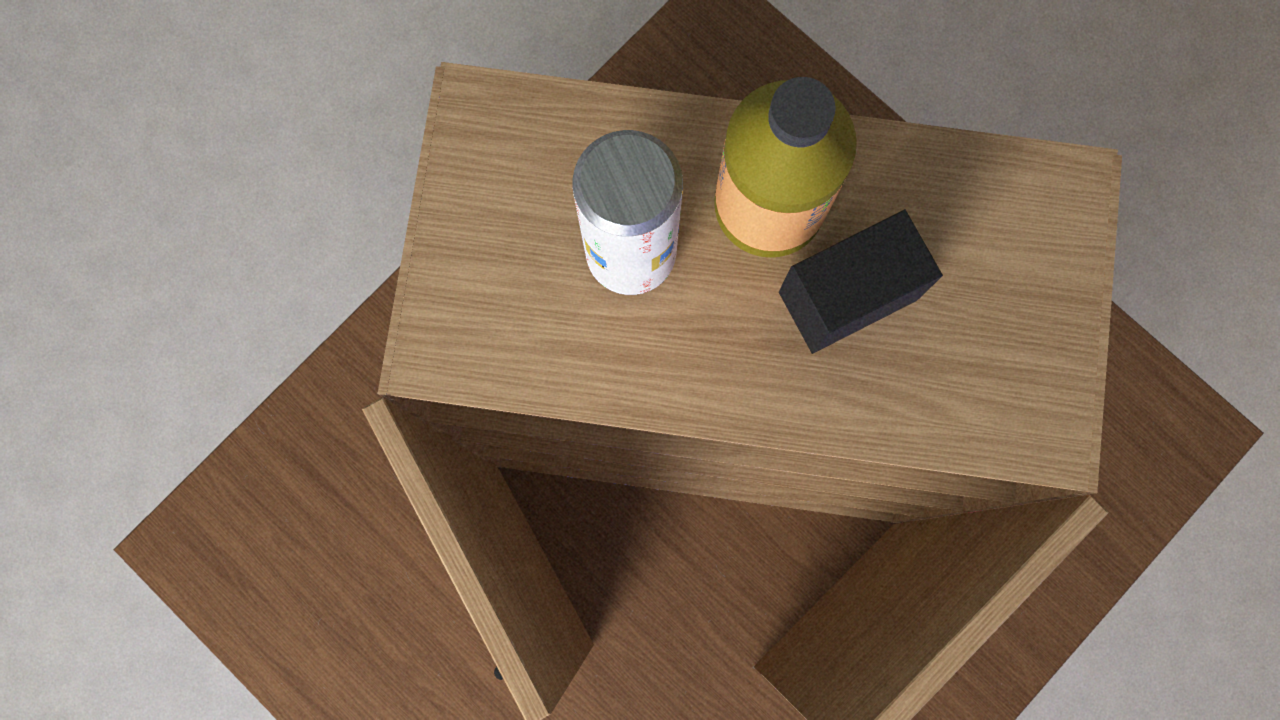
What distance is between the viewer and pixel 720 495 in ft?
3.945

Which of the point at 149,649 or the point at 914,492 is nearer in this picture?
the point at 914,492

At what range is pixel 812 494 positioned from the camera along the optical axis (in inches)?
42.07

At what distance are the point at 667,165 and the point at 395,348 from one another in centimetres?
21.6

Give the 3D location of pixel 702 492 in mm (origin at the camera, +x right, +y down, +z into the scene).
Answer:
(64, 136, 1203)

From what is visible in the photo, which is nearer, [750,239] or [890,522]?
[750,239]

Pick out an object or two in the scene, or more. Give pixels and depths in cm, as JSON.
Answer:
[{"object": "can", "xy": [629, 210], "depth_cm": 55.7}]

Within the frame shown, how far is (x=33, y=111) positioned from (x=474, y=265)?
1.952m

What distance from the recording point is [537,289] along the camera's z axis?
68.9 cm

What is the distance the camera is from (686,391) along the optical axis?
678mm

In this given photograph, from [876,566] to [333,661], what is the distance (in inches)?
21.57

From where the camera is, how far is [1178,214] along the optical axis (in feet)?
7.280

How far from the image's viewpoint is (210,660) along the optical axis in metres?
2.091

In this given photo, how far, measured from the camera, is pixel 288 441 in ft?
4.001

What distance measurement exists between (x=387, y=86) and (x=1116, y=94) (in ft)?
4.607

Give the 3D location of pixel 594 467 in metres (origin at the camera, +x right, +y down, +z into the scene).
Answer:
(-0.042, 0.098, 1.074)

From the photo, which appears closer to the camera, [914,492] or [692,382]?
[692,382]

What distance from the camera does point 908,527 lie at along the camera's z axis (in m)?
1.103
